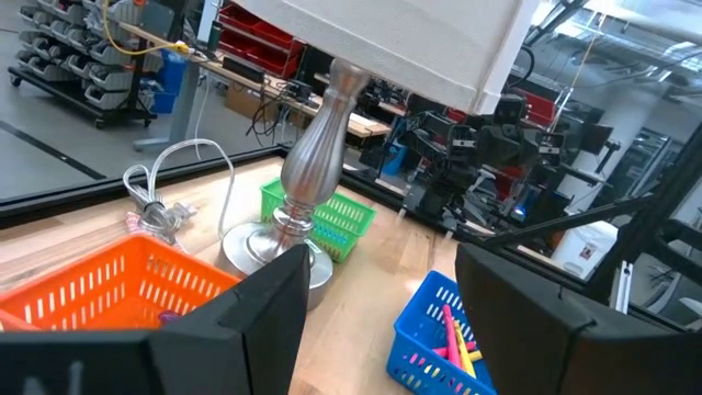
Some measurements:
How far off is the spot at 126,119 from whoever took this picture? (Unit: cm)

252.8 cm, roughly.

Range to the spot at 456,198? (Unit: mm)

About 750 mm from the camera.

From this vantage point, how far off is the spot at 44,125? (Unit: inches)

It's about 83.5 in away.

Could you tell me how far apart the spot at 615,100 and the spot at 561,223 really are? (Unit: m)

Approximately 3.701 m.

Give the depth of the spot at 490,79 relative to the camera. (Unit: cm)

The depth is 25.3 cm.

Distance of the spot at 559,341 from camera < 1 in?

no

